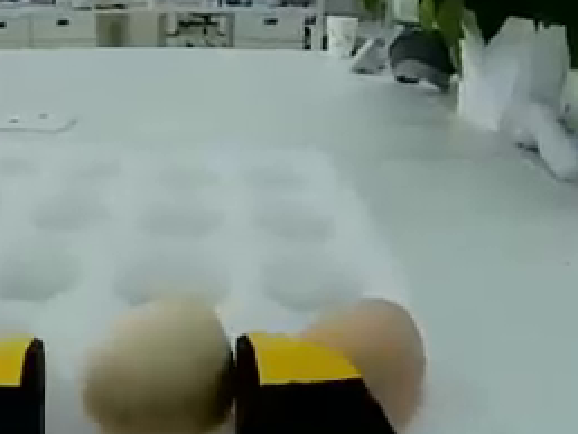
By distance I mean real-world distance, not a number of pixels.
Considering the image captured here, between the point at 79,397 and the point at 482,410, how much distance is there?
0.140 m

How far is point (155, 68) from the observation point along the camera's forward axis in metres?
0.752

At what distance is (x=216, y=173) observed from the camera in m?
0.269

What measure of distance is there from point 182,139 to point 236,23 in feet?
7.907

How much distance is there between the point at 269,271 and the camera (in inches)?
7.31

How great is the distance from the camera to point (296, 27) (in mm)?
2578

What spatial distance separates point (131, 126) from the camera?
0.443m

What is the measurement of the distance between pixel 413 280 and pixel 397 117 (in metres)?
0.342

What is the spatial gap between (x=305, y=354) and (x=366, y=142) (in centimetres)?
36.8

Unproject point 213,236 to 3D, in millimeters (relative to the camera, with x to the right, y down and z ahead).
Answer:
(-33, 8, 206)

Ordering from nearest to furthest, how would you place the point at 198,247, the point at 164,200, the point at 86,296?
the point at 86,296 → the point at 198,247 → the point at 164,200

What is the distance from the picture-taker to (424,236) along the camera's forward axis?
0.289 m

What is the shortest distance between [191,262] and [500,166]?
13.24 inches

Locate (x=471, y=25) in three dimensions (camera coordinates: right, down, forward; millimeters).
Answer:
(193, -173, 421)

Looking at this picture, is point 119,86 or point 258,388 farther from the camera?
point 119,86

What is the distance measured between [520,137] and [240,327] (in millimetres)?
435

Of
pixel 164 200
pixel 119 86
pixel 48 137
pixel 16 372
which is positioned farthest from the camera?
pixel 119 86

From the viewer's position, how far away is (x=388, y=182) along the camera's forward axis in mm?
363

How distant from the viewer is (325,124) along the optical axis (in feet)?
1.650

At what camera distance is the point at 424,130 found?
505mm

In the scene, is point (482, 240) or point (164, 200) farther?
point (482, 240)

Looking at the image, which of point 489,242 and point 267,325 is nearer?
point 267,325

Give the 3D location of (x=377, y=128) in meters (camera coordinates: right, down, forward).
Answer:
(0.097, -0.090, 0.498)
